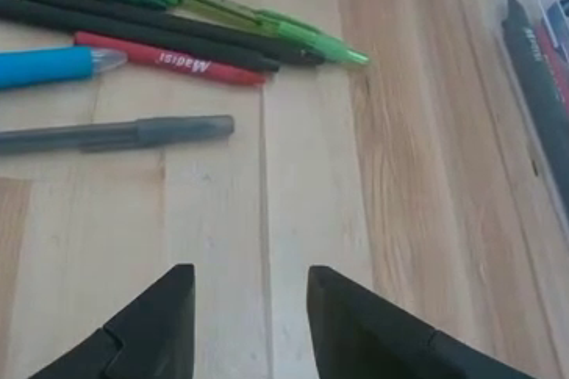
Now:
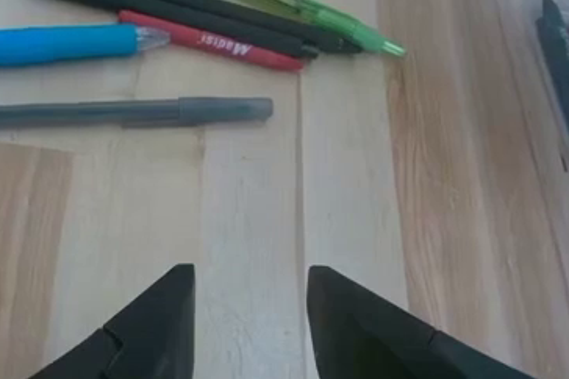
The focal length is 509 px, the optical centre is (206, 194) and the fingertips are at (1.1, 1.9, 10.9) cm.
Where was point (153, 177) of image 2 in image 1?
[113, 202]
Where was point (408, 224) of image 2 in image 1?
[376, 236]
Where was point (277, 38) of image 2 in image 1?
[237, 53]
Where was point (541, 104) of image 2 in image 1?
[509, 106]
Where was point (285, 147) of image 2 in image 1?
[248, 164]
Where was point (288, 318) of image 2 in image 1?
[254, 340]
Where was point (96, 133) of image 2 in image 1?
[53, 160]
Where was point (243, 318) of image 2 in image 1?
[208, 343]
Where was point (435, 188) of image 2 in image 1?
[403, 198]
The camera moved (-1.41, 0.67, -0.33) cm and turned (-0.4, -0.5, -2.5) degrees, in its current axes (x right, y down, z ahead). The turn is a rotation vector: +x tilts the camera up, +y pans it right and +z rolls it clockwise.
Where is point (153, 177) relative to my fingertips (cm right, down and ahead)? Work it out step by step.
In image 1: (113, 202)
Lens distortion: small
Without the rotation = (113, 202) rotated by (0.4, 0.5, 2.5) degrees = (117, 194)
Parallax in x = 117 − 153 = -36 px
Pixels from centre = 117 − 206 = -89 px
Depth = (focal length × move right − pixels from centre × move ahead) / parallax = (509 × (-1.41) − (-89) × (-0.33)) / (-36) = (-717.69 − 29.37) / (-36) = -747.06 / (-36) = 20.8 cm
Right of the camera = (x − centre x) × depth / focal length = (153 − 206) × 20.8 / 509 = -2.2 cm
Down from the camera = (y − centre y) × depth / focal length = (177 − 194) × 20.8 / 509 = -0.7 cm
Offset = (right, down, depth) − fingertips = (-2.2, -0.7, 20.8) − (1.1, 1.9, 10.9) = (-3.3, -2.6, 9.9) cm
Would closing now pinch that exact spot? no
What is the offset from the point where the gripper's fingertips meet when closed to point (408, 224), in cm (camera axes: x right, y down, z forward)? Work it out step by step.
In image 1: (376, 236)
Lens distortion: small
Without the rotation = (376, 236) rotated by (0.4, 0.5, 2.5) degrees = (379, 240)
Parallax in x = 379 − 408 = -29 px
Pixels from centre = 379 − 206 = 173 px
Depth = (focal length × move right − pixels from centre × move ahead) / parallax = (509 × (-1.41) − 173 × (-0.33)) / (-29) = (-717.69 − (-57.09)) / (-29) = -660.6 / (-29) = 22.8 cm
Right of the camera = (x − centre x) × depth / focal length = (408 − 206) × 22.8 / 509 = 9.0 cm
Down from the camera = (y − centre y) × depth / focal length = (224 − 194) × 22.8 / 509 = 1.3 cm
Offset = (right, down, depth) − fingertips = (9.0, 1.3, 22.8) − (1.1, 1.9, 10.9) = (7.9, -0.6, 11.9) cm
Would closing now pinch that exact spot? no
